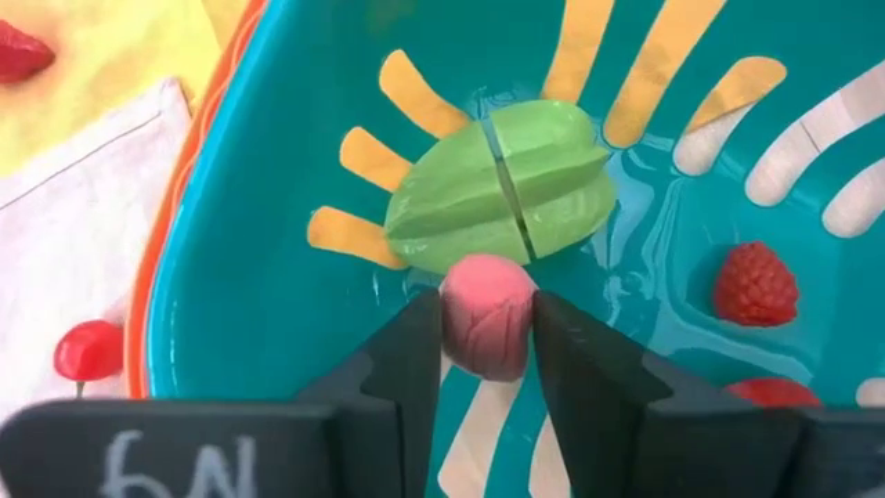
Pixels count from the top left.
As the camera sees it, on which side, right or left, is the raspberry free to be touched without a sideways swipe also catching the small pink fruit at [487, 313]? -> Right
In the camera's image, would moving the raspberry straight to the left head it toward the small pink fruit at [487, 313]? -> Yes
